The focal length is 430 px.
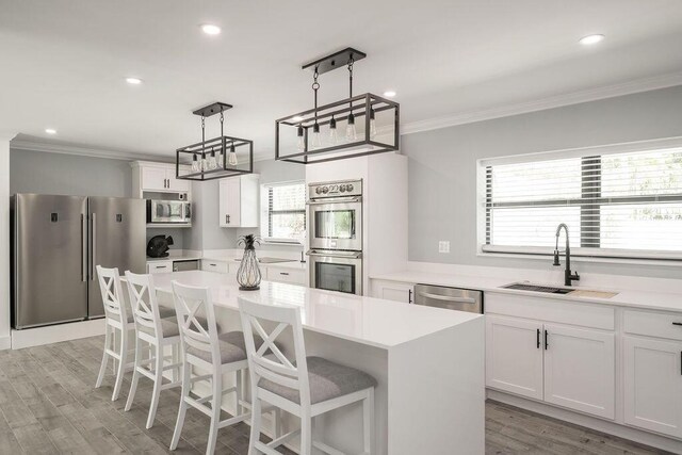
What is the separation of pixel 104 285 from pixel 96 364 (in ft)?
3.98

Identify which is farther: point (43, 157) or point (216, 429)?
point (43, 157)

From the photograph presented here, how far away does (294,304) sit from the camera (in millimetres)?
2625

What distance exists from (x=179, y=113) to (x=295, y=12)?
7.53 ft

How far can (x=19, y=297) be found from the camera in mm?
4910

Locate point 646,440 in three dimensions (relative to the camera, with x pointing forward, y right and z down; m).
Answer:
(2.74, 1.93, 1.35)

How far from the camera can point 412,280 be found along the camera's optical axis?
3828mm

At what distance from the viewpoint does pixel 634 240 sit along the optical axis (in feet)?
10.9

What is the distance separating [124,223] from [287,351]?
13.1 feet

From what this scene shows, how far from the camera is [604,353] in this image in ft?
9.29

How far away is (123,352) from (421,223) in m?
2.96

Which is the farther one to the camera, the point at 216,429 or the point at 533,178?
the point at 533,178

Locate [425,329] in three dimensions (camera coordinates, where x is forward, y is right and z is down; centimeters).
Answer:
(201, 39, 47)

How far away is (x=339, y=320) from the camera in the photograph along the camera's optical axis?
7.11ft

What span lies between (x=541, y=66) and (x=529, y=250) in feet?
5.33

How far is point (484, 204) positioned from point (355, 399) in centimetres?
269

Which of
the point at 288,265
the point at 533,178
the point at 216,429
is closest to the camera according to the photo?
the point at 216,429

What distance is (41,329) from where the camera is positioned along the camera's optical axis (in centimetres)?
504

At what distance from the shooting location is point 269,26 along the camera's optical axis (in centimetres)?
228

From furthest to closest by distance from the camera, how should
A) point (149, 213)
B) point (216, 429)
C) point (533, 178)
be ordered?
point (149, 213) → point (533, 178) → point (216, 429)

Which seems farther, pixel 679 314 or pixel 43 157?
pixel 43 157

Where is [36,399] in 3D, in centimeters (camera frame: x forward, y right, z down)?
(344, -242, 136)

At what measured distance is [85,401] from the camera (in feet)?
11.1
